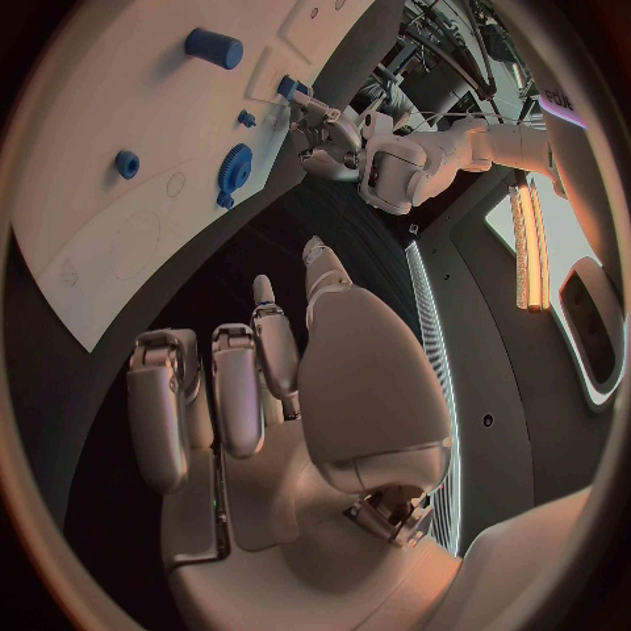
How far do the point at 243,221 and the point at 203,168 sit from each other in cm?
25.0

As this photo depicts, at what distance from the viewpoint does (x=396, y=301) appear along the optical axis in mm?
1522

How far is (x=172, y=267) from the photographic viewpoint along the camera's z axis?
0.207 metres

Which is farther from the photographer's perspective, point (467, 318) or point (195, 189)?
point (467, 318)

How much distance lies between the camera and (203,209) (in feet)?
0.639

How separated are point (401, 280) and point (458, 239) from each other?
0.867 m

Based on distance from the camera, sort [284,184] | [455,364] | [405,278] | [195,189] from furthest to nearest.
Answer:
[405,278], [455,364], [284,184], [195,189]

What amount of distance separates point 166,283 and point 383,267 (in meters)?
1.742

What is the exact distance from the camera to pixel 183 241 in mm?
191

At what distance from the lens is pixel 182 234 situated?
180 mm

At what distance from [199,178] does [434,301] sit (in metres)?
2.000

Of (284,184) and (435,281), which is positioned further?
(435,281)

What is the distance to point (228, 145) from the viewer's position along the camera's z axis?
0.519 feet

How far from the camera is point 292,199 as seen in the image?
108.7 cm

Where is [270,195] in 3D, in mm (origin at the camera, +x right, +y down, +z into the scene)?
(-114, -269, 444)

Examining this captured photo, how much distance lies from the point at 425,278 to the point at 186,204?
225.6cm

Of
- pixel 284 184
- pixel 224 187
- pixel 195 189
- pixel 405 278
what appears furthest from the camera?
pixel 405 278

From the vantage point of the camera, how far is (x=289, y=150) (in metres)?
0.355

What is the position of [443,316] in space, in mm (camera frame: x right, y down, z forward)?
(1265, 8, 1411)

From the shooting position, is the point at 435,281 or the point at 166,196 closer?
the point at 166,196

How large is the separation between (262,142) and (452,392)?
156.4 cm

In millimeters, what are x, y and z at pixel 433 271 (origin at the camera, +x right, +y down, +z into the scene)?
(1434, -412, 1766)

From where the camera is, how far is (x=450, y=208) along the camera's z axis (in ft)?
6.351
